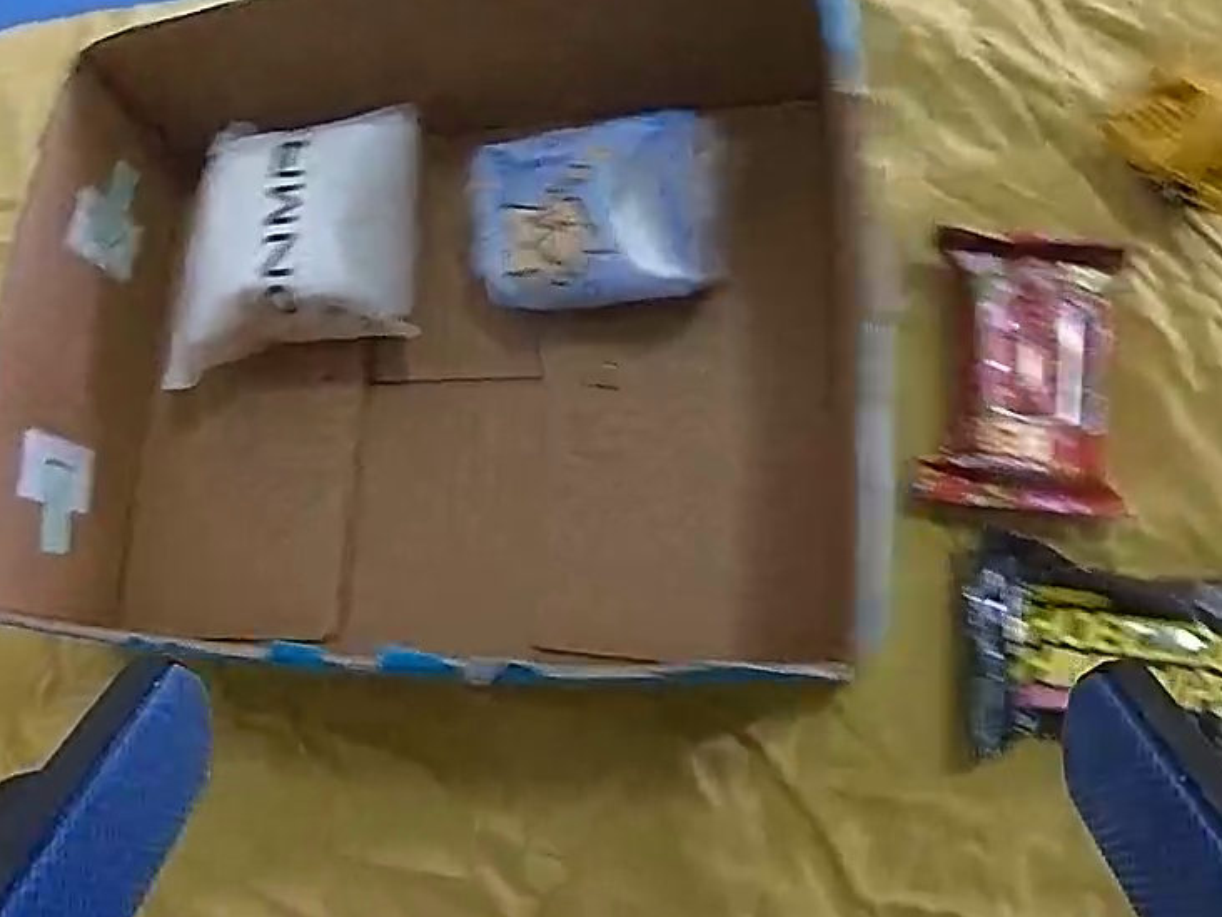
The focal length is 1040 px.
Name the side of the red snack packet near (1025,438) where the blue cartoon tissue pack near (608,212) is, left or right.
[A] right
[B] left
B
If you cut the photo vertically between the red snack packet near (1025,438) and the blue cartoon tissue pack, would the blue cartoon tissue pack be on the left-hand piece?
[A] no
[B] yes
B
